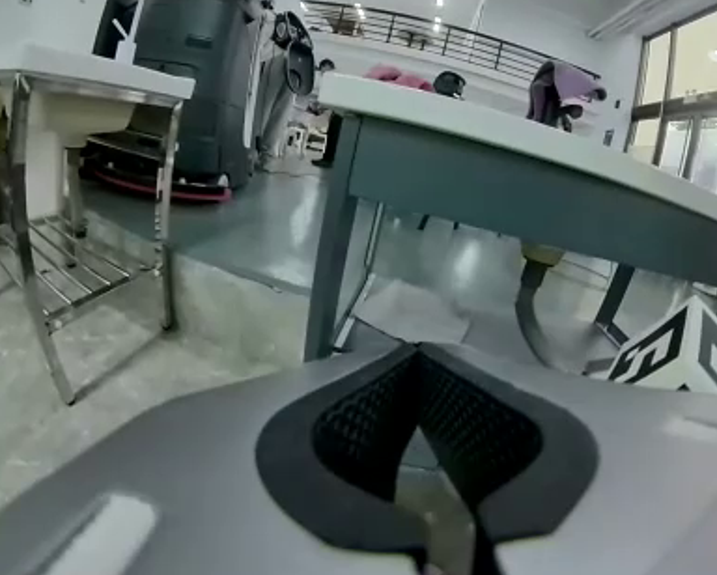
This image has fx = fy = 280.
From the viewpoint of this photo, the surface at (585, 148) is 7.0 in away.
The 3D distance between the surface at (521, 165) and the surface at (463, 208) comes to 2.7 in.
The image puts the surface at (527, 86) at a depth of 166.7 in.
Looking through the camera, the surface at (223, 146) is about 45.1 in away.
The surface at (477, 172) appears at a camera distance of 8.6 in.
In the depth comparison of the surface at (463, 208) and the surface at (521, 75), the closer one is the surface at (463, 208).
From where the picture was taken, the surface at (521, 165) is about 8.1 in away.
